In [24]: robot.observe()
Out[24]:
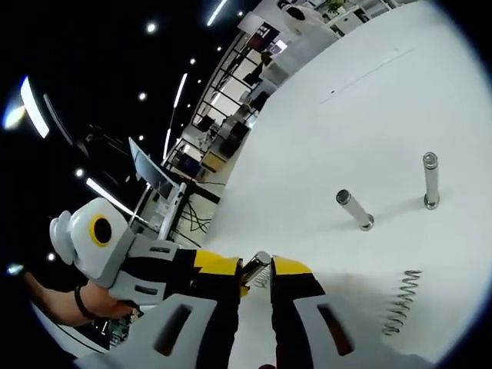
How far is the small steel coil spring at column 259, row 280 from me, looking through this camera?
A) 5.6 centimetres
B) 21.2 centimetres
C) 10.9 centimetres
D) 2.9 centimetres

B

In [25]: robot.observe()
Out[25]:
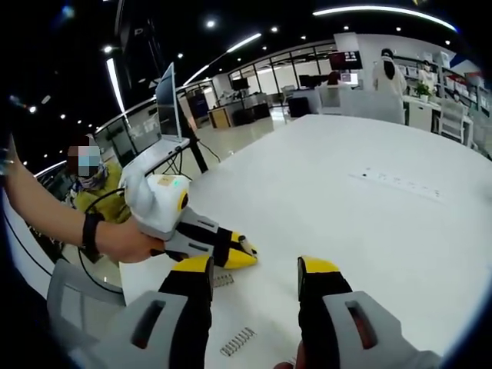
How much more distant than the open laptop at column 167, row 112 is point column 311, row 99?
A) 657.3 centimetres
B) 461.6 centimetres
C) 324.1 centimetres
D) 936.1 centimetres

C

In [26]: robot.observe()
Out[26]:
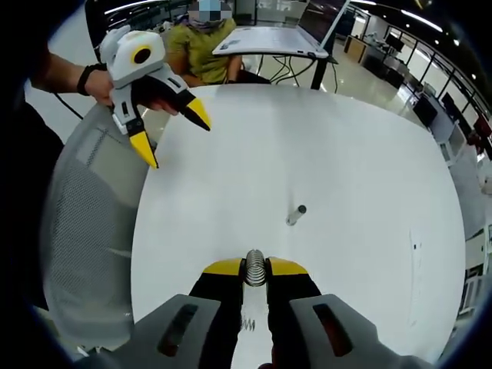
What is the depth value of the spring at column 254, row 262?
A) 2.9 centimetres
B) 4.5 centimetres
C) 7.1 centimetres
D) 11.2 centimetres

D

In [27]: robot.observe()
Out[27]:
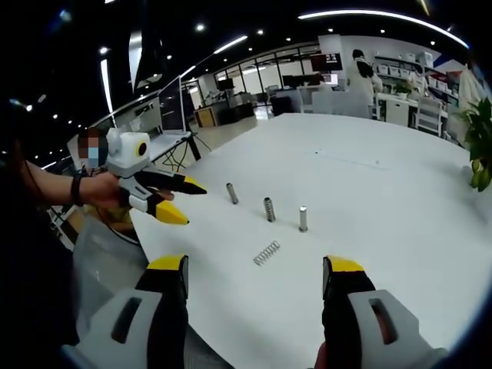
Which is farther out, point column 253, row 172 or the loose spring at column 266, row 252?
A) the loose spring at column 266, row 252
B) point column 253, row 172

B

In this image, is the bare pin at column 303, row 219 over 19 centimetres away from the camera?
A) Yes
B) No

A

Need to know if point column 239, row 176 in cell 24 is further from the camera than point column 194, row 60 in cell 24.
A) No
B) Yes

A

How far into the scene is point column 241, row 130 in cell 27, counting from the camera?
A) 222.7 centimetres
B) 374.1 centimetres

B

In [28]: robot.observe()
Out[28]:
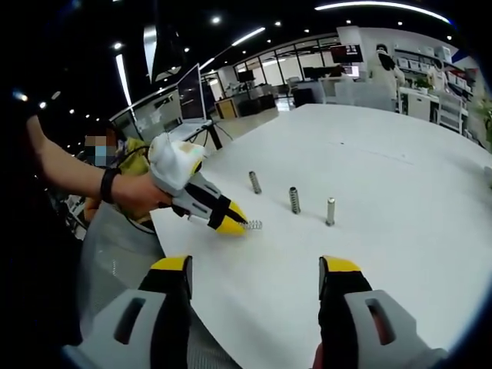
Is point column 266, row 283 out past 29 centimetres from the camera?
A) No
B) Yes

A

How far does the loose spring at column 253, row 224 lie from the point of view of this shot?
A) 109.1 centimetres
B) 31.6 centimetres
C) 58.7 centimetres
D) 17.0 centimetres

B

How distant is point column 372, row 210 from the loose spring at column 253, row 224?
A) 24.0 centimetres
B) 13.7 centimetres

A

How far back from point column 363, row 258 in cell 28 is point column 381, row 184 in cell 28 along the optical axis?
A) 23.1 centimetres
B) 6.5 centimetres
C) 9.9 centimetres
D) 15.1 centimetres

C

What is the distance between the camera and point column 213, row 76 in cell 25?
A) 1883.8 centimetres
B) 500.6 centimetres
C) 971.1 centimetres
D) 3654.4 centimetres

B

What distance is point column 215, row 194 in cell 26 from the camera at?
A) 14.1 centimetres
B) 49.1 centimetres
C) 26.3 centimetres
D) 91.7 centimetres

C

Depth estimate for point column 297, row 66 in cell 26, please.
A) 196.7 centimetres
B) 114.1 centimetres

A

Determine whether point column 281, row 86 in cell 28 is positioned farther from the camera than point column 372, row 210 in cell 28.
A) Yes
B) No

A

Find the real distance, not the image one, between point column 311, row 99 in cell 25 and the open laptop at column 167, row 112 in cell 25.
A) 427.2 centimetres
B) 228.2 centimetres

A

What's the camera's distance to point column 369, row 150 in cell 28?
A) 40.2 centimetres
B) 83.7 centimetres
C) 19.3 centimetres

A

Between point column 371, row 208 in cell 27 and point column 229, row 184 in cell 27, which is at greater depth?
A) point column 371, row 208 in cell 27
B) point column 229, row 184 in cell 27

B

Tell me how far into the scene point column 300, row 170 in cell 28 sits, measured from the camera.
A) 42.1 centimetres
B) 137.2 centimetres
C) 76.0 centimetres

A

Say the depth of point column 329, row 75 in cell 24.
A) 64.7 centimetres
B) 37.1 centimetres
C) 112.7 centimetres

B

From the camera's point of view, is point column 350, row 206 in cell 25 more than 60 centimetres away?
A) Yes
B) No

B

